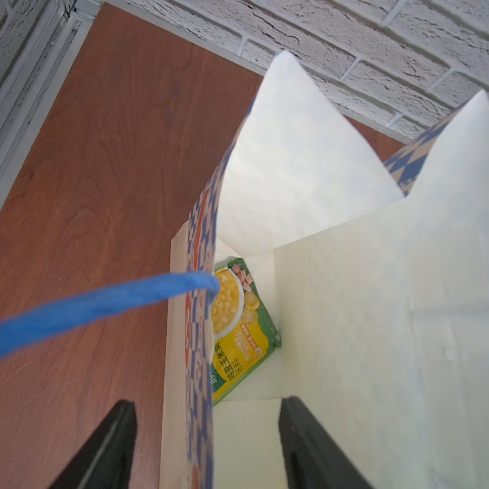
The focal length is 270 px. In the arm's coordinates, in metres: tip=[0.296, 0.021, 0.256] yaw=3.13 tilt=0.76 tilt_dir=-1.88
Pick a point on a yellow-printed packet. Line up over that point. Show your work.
Yellow-printed packet: pixel (247, 338)
Where the gripper would land: (154, 351)
Gap right in the picture ~ 0.109 m
Gap up in the picture ~ 0.013 m
Picture right, in the arm's axes = (cos(yaw), sin(yaw)) = (cos(3.13), sin(3.13)) = (-1.000, 0.012)
Picture up, in the arm's axes = (-sin(yaw), cos(yaw)) = (-0.012, -1.000)
Move = gap right * picture right + gap up * picture up = 0.109 * (-1.000, 0.012) + 0.013 * (-0.012, -1.000) = (-0.109, -0.012) m
Target = tip + move = (0.296, 0.021) + (-0.109, -0.012) = (0.187, 0.009) m
Distance to move = sqrt((-0.109)**2 + (-0.012)**2) = 0.110 m
Lined up before the move (within 0.02 m)? 0.110 >= 0.02, so no
